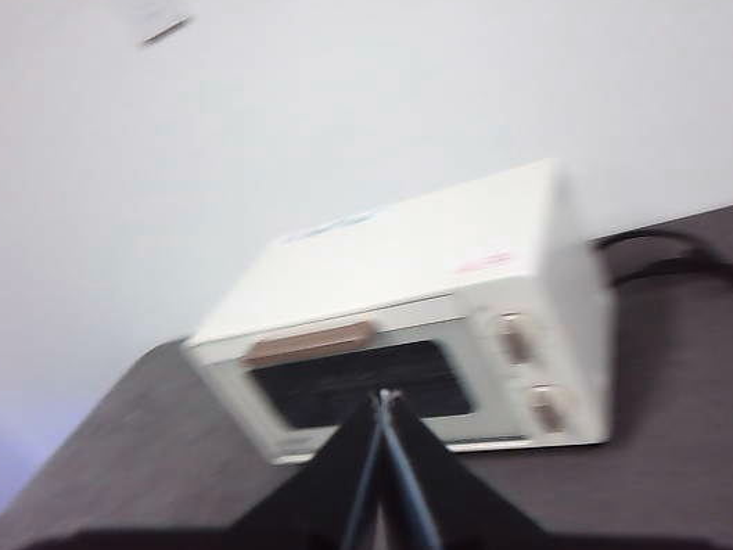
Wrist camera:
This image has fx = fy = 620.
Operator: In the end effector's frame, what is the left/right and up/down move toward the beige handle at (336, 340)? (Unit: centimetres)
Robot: Left by 4.3 centimetres and down by 15.9 centimetres
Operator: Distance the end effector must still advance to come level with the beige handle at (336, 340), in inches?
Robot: 14.2 inches
